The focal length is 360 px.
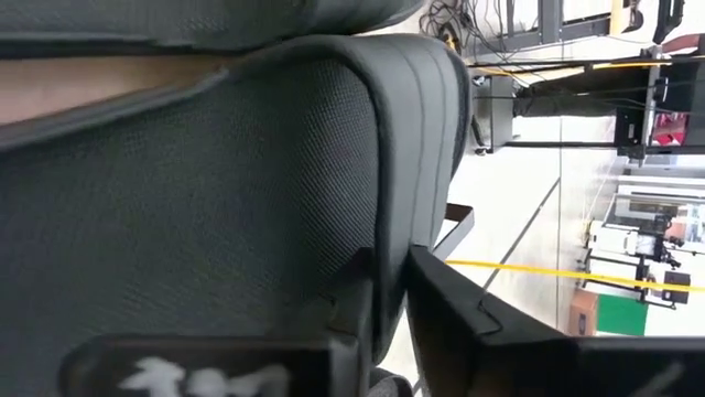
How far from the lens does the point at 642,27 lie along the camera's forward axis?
6.630 ft

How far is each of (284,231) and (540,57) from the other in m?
2.651

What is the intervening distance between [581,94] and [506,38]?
59.3 cm

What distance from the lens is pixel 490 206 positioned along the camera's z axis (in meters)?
2.953

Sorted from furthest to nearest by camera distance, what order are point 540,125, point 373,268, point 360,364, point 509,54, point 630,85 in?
point 540,125
point 509,54
point 630,85
point 373,268
point 360,364

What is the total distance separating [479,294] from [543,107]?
2.839m

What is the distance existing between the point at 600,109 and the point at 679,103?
0.385 meters

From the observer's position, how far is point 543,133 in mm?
2887

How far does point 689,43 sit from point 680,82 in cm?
21.0

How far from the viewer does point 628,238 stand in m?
5.128

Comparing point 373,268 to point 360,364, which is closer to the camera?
point 360,364

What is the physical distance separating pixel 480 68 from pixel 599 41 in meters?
0.685

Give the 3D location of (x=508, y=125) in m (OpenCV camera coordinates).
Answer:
(1.163, -0.565, 2.668)

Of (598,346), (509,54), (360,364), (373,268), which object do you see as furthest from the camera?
(509,54)

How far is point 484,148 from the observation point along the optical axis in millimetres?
2584

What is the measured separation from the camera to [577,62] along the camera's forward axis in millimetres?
2110

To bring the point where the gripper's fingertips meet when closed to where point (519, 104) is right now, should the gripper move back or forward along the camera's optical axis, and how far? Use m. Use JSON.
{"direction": "forward", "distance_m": 2.496}

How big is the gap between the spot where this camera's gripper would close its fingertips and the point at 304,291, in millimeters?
29

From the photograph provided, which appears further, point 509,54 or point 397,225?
point 509,54

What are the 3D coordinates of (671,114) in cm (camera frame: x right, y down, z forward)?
(168.8, -45.8, 187.1)

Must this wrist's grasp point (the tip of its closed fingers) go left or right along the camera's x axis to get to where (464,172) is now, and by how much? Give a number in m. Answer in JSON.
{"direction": "right", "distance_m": 0.777}

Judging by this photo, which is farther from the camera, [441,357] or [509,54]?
[509,54]

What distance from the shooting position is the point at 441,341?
74 mm

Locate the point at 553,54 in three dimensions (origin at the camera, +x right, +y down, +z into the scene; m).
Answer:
(1.260, -0.918, 2.224)

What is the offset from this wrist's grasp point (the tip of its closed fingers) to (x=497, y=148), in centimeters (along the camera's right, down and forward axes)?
(104.6, -40.1, 250.4)

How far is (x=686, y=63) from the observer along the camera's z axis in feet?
5.759

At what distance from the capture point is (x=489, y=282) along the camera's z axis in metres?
3.212
